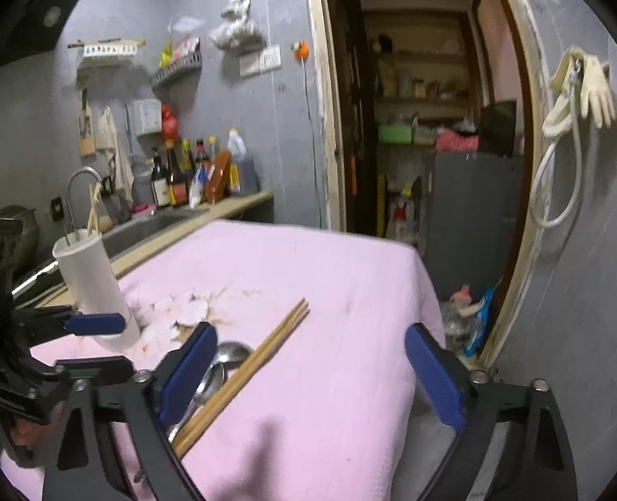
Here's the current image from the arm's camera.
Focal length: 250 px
Given the surface at x=269, y=190 and the surface at x=380, y=350, the farther one from the lens is the surface at x=269, y=190.
The camera depth at the surface at x=343, y=272 is 0.344 m.
The range from the camera to the surface at x=315, y=433 is 0.141 m.
Of the surface at x=392, y=266 and the surface at x=189, y=309, nearest the camera position is the surface at x=189, y=309.
From the viewpoint of this photo, the surface at x=482, y=312 is 0.908 m away.
